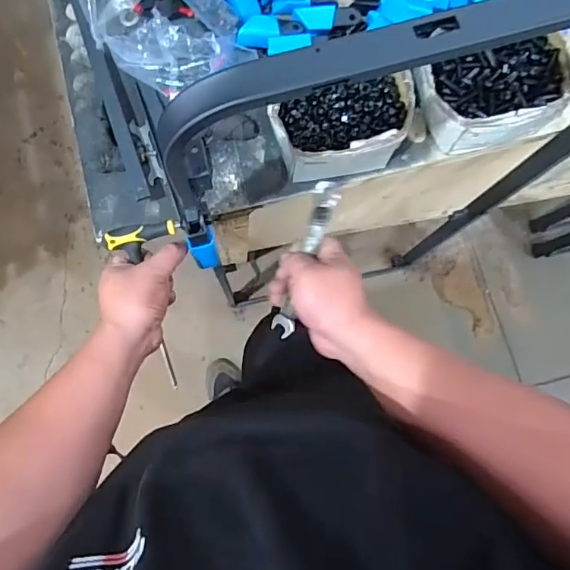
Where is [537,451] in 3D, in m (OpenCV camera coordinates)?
(0.161, 0.107, 0.365)

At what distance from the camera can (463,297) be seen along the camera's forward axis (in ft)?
4.843

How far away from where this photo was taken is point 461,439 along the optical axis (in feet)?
1.289

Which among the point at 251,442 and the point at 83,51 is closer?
the point at 251,442

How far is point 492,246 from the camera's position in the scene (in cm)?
147.5

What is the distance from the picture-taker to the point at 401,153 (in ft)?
2.229

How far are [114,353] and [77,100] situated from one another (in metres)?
0.398

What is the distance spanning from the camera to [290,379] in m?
0.633

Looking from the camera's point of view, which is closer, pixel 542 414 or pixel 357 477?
pixel 357 477

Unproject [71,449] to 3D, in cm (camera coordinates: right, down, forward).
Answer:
(-17.4, 13.2, 38.4)

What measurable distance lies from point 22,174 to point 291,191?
3.712ft

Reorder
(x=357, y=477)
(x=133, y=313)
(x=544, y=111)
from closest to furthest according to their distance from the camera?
1. (x=357, y=477)
2. (x=133, y=313)
3. (x=544, y=111)

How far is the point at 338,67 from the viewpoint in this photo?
13.16 inches

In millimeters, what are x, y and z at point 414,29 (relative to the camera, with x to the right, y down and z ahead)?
(84, -174, 337)

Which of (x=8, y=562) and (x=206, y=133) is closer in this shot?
(x=8, y=562)

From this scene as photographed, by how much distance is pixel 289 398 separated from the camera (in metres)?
0.421

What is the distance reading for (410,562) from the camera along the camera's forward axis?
0.267 m

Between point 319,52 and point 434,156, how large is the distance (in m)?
0.381

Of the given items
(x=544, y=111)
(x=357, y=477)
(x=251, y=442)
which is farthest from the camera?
(x=544, y=111)

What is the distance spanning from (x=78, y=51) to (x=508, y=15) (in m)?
0.541

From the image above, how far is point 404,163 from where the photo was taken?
671mm

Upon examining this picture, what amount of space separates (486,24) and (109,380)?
1.315 ft

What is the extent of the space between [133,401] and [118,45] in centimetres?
96.4
